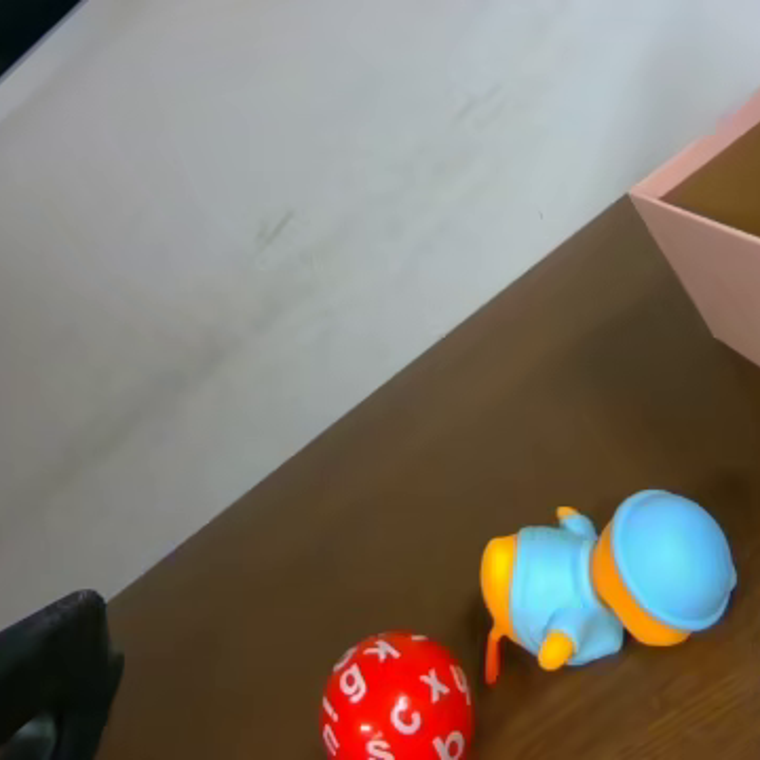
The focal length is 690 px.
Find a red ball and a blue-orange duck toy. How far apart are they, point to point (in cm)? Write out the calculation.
Red ball: pixel (395, 695), depth ≈ 26.5 cm
Blue-orange duck toy: pixel (579, 583), depth ≈ 27.7 cm
Difference in the image plane ≈ 8.4 cm
Depth difference = 27.7 − 26.5 = 1.2 cm
Distance = √(difference in the image plane² + depth difference²) = √(8.4² + 1.2²) = 8.5 cm
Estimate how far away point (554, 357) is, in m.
0.488
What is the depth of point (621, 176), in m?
0.607
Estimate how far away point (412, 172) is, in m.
0.577
